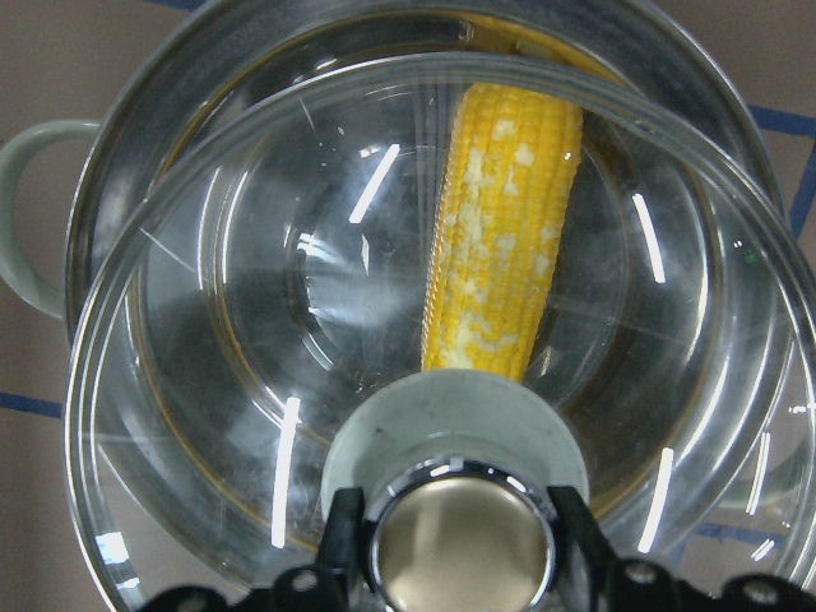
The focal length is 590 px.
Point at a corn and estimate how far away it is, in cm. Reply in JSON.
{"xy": [514, 156], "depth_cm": 21.5}
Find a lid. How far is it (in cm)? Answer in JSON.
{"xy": [256, 305], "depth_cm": 27.5}
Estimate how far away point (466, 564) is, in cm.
13.3
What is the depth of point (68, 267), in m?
0.19
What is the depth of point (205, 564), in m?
0.22
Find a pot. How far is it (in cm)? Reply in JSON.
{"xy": [239, 51], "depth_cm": 18.0}
